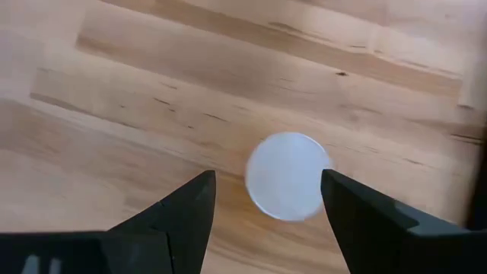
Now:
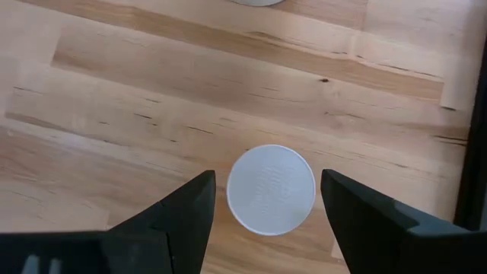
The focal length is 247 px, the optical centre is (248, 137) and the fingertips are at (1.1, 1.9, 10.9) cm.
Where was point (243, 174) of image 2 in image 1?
[262, 161]
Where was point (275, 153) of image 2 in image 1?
[294, 141]
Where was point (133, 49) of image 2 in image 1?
[154, 36]
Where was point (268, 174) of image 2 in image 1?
[287, 161]
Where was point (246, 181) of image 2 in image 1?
[266, 167]
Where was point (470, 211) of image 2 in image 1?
[480, 209]
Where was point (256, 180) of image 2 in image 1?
[275, 167]
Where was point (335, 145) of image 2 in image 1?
[350, 138]
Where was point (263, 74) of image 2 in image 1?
[281, 65]
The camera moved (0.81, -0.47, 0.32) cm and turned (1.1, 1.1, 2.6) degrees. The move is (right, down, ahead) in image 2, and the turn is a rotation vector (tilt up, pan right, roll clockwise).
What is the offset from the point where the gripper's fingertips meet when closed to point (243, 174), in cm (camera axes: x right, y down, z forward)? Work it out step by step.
In image 1: (262, 161)
Lens distortion: small
Corrected for the turn = (262, 161) rotated by (-1.1, -1.1, -2.6) degrees = (258, 165)
Shift in x = 258 - 243 = 15 px
Pixels from centre = 258 - 248 = 10 px
Depth = (focal length · move right - pixels from centre · move ahead) / shift = (247 · 0.81 - 10 · 0.32) / 15 = (200.07 - 3.2) / 15 = 196.87 / 15 = 13.1 cm
Right of the camera = (x - centre x) · depth / focal length = (243 - 248) · 13.1 / 247 = -0.3 cm
Down from the camera = (y - centre y) · depth / focal length = (174 - 137) · 13.1 / 247 = 2.0 cm
From the fingertips = (right, down, depth) - fingertips = (-0.3, 2.0, 13.1) - (1.1, 1.9, 10.9) = (-1.4, 0.1, 2.2) cm
Is that point where the fingertips would close? no
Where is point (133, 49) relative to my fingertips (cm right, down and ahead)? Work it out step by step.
In image 1: (154, 36)
Lens distortion: small
Corrected for the turn = (154, 36) rotated by (-1.1, -1.1, -2.6) degrees = (145, 45)
Shift in x = 145 - 133 = 12 px
Pixels from centre = 145 - 248 = -103 px
Depth = (focal length · move right - pixels from centre · move ahead) / shift = (247 · 0.81 - (-103) · 0.32) / 12 = (200.07 - (-32.96)) / 12 = 233.03 / 12 = 19.4 cm
Right of the camera = (x - centre x) · depth / focal length = (133 - 248) · 19.4 / 247 = -9.0 cm
Down from the camera = (y - centre y) · depth / focal length = (49 - 137) · 19.4 / 247 = -6.9 cm
From the fingertips = (right, down, depth) - fingertips = (-9.0, -6.9, 19.4) - (1.1, 1.9, 10.9) = (-10.1, -8.8, 8.5) cm
Is that point where the fingertips would close? no
